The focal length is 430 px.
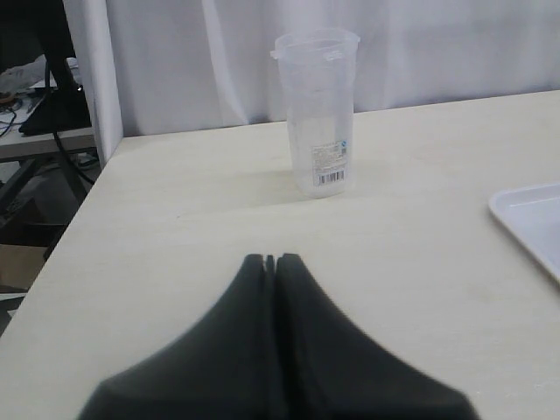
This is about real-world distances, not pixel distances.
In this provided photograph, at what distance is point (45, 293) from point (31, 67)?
2.696ft

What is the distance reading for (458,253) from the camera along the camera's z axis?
392mm

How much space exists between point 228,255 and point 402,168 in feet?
0.803

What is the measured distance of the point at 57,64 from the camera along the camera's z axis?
779 mm

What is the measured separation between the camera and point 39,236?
1.170 m

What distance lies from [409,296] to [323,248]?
0.306ft

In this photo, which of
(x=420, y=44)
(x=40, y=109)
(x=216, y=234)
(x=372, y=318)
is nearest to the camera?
(x=372, y=318)

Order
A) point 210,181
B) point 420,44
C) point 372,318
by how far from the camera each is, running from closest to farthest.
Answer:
point 372,318 < point 210,181 < point 420,44

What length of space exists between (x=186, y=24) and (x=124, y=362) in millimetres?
445

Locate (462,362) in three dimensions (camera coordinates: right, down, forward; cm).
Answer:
(12.7, 11.8, 29.9)

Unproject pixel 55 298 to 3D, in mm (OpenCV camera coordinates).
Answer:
(-203, 99, 397)

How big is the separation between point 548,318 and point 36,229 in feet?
3.957

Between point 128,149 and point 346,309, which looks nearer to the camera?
point 346,309

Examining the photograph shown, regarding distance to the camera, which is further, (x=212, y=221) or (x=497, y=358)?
(x=212, y=221)

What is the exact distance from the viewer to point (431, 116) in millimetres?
644

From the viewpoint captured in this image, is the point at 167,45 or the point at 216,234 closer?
the point at 216,234

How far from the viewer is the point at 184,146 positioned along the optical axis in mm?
646

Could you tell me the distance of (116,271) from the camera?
41.9 cm

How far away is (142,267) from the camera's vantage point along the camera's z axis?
421mm

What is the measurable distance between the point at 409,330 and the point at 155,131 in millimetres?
510

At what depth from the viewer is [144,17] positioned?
588mm

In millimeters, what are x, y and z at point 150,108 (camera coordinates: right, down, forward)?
(-197, -127, 667)

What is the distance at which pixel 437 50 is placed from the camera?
64.2 centimetres
